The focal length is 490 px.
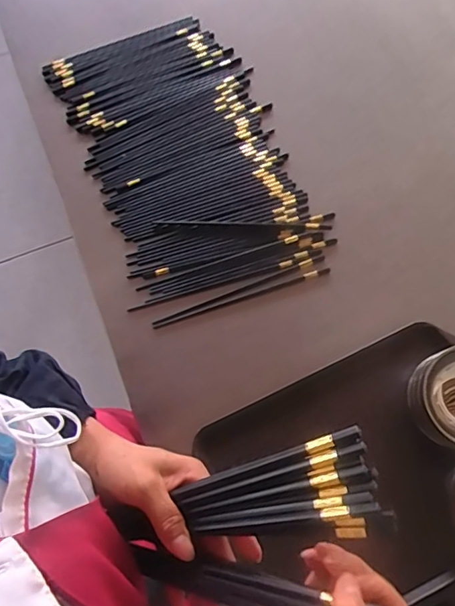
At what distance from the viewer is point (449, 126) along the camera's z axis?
2.570ft

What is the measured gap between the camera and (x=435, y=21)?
848 millimetres

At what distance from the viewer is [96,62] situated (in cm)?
81.8

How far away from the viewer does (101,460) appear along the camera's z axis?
39.7 centimetres

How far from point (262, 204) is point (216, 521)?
0.491 meters

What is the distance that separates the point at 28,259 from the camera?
1590 mm

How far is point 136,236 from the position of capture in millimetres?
733

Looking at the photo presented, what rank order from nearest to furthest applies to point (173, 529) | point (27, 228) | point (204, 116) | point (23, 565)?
point (23, 565) < point (173, 529) < point (204, 116) < point (27, 228)

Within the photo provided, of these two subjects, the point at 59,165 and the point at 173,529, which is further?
the point at 59,165

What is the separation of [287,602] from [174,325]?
1.367 ft

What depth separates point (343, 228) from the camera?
0.734 m

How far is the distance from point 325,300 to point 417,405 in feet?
0.609

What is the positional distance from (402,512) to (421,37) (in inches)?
30.17

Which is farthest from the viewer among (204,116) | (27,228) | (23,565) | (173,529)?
(27,228)

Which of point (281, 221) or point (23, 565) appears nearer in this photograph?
point (23, 565)

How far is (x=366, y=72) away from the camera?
0.825 m

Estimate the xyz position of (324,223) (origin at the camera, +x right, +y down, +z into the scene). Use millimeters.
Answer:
(145, -118, 732)

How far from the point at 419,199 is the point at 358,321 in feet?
0.714

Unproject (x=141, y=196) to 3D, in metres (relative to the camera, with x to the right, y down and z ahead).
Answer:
(-0.133, -0.164, 0.755)

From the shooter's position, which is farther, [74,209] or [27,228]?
[27,228]

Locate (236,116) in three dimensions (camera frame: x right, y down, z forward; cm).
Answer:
(1.4, -30.1, 78.9)

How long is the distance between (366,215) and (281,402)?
0.309 metres

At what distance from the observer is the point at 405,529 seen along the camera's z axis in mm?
638
